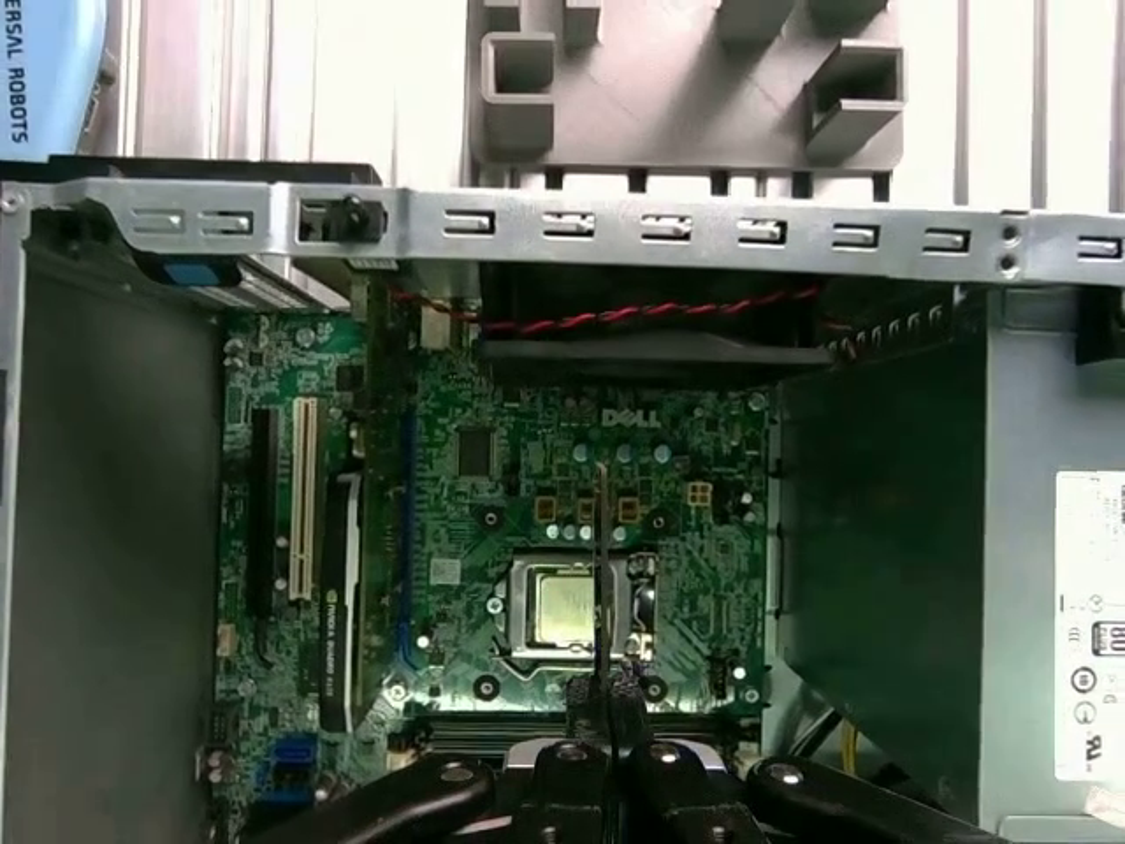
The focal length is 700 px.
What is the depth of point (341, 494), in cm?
24.1
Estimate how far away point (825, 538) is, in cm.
27.2
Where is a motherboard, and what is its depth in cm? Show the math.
Pixel: (412, 523)
Edge pixels: (220, 568), (765, 572)
Span in pixels = sqrt((765 - 220)^2 + (572 - 568)^2) = 545 px
Actual span ≈ 24.3 cm
Depth = focal length * actual span / span in pixels = 700 * 24.3 / 545 = 31.2 cm
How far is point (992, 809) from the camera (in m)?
0.17
